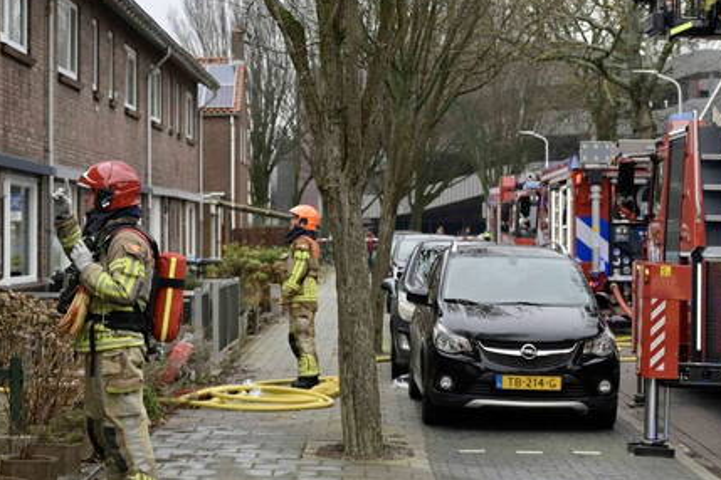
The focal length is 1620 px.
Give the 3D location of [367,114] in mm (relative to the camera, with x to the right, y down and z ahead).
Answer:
(50, -935, 12064)

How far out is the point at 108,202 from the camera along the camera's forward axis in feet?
28.5

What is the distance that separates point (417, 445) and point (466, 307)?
6.07 feet

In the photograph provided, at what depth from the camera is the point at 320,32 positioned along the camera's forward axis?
38.8ft

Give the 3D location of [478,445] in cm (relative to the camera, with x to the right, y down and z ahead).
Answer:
(91, 160, 1270)

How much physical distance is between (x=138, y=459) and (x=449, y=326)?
557 centimetres

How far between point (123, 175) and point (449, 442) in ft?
16.4

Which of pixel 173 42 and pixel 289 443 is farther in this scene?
pixel 173 42

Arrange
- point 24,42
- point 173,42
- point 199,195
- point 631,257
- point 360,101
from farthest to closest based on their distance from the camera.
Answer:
point 199,195, point 173,42, point 631,257, point 24,42, point 360,101

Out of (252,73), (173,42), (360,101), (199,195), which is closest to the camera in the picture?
(360,101)

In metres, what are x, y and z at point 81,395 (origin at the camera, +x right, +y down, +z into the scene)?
(-1.94, 1.08, 11.33)

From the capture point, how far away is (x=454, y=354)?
44.2 ft

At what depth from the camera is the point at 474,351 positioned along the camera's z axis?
13.5m

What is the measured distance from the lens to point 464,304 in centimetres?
1417

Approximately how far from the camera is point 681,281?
1211 cm

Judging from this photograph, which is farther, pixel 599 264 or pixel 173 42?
pixel 173 42

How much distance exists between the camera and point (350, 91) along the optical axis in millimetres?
11867

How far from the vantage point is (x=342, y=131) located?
1193cm

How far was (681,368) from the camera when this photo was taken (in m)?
12.6

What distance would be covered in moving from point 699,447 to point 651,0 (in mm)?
5098

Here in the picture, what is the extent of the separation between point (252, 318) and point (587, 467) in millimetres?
13889

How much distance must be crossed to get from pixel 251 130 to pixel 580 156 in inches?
1580

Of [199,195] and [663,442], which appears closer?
[663,442]
